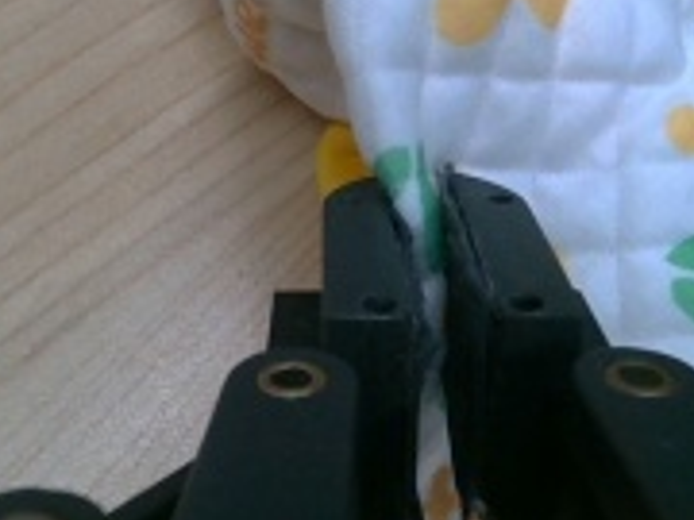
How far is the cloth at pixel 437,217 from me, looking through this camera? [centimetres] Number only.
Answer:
9.2
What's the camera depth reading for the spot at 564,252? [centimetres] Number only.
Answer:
9.5
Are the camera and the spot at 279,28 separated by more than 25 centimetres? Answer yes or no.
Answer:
no
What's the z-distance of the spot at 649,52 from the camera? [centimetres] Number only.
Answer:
9.7
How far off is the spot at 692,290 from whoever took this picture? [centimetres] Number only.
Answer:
9.4
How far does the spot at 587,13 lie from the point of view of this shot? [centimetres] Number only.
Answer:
9.5
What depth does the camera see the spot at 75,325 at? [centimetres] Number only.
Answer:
12.5
